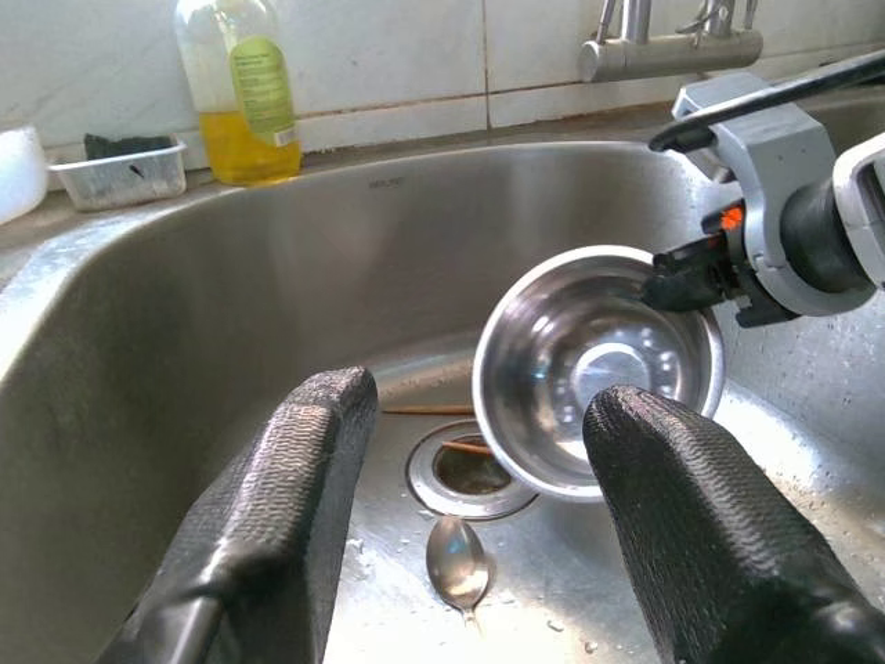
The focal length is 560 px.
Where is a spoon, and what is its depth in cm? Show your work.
Position in the image: (457, 556)
Endpoints: (429, 574), (488, 574)
Apparent size = 488 - 429 = 59 px
Physical size ≈ 3.5 cm
Distance = focal length × physical size / apparent size = 560 × 3.5 / 59 = 33.2 cm
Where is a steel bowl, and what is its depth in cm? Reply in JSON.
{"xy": [573, 332], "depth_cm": 35.9}
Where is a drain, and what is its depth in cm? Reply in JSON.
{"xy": [462, 483], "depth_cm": 41.2}
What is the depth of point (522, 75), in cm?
51.4
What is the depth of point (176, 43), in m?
0.409
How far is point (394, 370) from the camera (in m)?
0.509
